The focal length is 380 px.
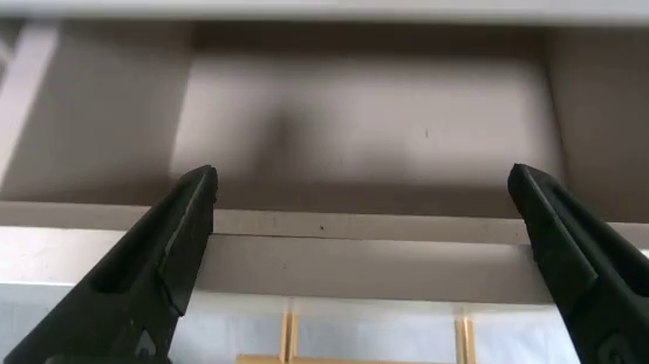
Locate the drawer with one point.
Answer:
(361,118)

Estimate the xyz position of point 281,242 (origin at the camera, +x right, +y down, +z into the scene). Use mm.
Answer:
(-15, 21, 132)

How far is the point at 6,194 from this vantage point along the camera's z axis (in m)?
0.164

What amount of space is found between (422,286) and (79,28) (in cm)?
21.0

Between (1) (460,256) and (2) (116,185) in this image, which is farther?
(2) (116,185)

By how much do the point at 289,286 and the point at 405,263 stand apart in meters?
0.040

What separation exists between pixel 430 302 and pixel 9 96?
20.0cm

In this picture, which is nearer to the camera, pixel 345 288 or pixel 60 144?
pixel 345 288

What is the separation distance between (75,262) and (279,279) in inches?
2.75

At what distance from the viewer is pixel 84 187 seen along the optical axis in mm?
211

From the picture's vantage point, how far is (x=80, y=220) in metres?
0.140

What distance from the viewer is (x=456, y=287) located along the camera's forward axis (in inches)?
4.89

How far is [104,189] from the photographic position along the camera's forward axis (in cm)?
22.7

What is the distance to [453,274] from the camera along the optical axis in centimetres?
12.6

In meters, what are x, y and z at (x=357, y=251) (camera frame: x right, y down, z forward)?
(0.011, 0.024, 0.130)

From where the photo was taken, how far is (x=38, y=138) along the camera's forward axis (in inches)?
7.11

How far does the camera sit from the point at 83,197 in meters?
0.210
